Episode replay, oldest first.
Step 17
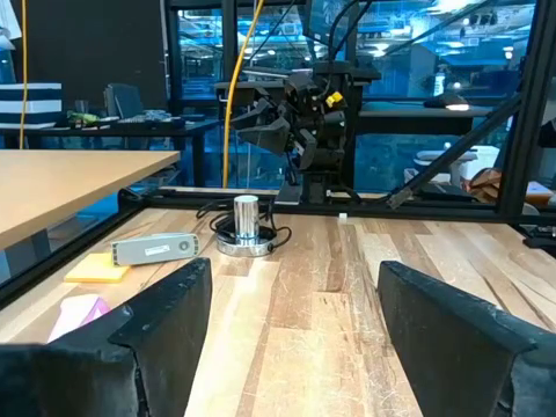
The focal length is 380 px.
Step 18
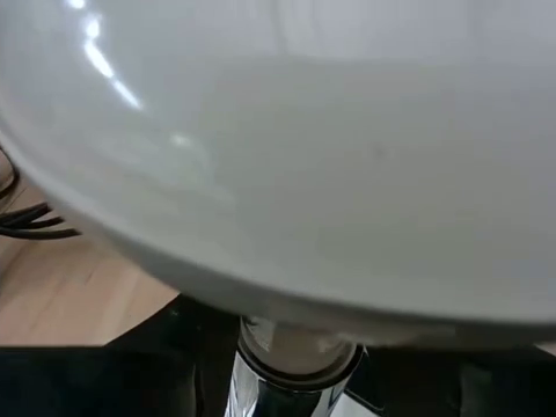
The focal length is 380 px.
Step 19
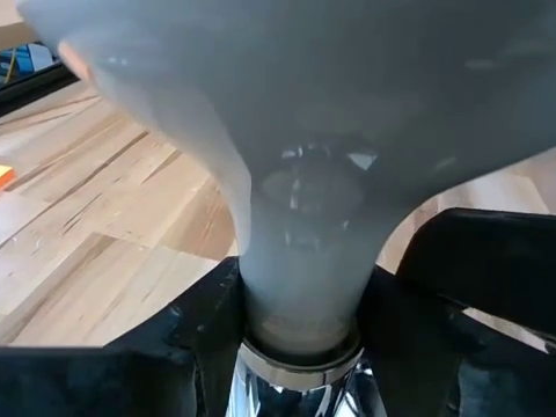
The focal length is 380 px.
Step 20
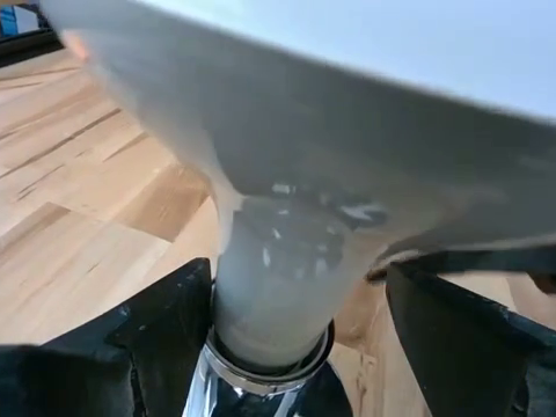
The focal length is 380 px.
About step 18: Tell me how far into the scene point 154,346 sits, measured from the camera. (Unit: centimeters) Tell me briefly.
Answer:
5.9 centimeters or so.
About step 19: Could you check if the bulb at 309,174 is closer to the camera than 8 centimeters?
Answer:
yes
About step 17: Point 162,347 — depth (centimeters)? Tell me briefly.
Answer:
About 6.7 centimeters.
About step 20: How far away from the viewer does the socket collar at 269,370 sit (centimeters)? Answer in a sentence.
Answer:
Its depth is about 10.6 centimeters.
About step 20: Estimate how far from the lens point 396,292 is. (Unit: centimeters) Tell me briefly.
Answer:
Approximately 10.0 centimeters.
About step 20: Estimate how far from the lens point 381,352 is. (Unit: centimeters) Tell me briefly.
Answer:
19.4 centimeters from the camera.
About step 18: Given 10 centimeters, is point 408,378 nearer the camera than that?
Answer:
yes
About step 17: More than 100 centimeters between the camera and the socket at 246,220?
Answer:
no
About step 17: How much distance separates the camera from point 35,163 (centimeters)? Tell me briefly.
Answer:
About 97.4 centimeters.
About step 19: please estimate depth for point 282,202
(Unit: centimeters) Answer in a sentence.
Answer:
I'd say 6.4 centimeters.
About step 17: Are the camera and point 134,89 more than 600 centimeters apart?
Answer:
no
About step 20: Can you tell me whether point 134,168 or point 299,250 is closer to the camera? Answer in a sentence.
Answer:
It's point 299,250.
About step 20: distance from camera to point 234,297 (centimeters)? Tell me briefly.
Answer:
Around 8.9 centimeters.
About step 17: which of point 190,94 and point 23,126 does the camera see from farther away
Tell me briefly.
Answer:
Farther: point 190,94
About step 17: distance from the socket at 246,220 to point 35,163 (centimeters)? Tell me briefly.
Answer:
Approximately 73.6 centimeters.
